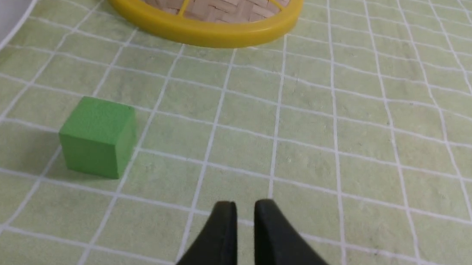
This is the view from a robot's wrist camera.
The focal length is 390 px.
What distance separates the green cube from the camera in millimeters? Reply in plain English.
231 millimetres or so.

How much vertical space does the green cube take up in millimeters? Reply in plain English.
I'd say 34 millimetres.

